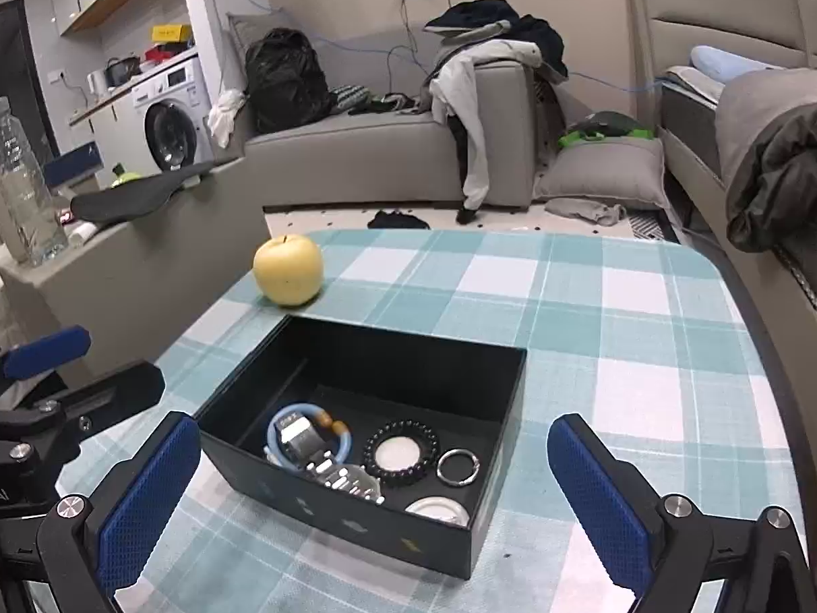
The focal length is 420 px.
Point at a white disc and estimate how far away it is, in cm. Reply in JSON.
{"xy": [396, 453], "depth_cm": 26.3}
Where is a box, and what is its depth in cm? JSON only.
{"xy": [369, 377], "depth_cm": 30.2}
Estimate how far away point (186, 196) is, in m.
0.487
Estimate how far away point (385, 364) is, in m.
0.285
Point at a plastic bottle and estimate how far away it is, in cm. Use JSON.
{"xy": [32, 197], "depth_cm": 36.2}
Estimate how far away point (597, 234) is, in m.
1.160
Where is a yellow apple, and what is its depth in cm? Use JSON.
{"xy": [287, 268], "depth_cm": 41.0}
